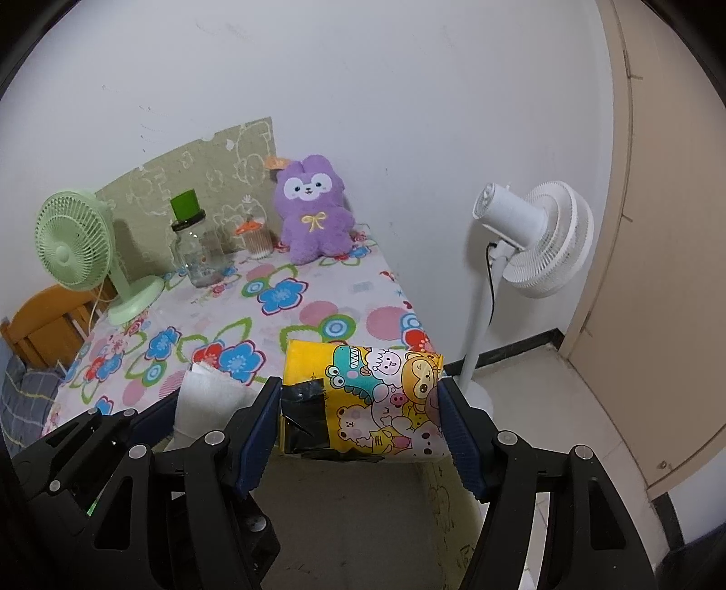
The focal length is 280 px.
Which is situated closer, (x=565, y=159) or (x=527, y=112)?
(x=527, y=112)

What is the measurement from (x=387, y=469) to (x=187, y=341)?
0.343m

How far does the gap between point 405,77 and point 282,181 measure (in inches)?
13.81

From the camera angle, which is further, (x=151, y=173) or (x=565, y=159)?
(x=565, y=159)

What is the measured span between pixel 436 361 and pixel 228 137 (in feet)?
1.930

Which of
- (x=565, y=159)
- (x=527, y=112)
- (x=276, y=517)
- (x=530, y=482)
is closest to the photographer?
(x=530, y=482)

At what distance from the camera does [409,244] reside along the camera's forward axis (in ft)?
2.251

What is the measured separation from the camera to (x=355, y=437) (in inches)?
4.00

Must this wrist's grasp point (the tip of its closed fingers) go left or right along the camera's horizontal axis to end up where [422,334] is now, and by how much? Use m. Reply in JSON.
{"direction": "right", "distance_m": 0.072}

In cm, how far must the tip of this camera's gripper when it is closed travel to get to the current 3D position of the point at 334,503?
12.6

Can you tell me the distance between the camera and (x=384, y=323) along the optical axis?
350mm

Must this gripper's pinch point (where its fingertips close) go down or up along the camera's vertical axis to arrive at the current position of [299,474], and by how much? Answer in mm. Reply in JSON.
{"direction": "down", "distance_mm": 99}

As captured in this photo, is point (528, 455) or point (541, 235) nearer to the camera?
point (528, 455)

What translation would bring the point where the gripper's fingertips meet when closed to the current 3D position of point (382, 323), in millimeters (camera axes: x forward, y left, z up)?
(221, -26, 21)

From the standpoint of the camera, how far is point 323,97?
441mm

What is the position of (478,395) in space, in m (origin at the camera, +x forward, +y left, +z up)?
(0.958, -0.447, -0.320)

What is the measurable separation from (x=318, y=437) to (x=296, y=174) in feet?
1.661

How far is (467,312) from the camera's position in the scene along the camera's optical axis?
870 mm

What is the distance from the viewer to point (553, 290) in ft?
1.585

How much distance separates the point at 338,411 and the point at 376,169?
0.573 m

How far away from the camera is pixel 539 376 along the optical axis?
1032 mm

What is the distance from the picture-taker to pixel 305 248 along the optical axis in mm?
477

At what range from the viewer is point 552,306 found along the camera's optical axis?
0.987m

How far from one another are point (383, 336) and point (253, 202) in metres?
0.432

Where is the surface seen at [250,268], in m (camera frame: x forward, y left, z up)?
(0.518, 0.218, 0.084)

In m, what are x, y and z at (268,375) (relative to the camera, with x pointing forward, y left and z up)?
(0.303, 0.106, -0.073)

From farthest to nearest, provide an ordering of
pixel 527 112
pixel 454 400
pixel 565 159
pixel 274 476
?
pixel 565 159 → pixel 527 112 → pixel 274 476 → pixel 454 400
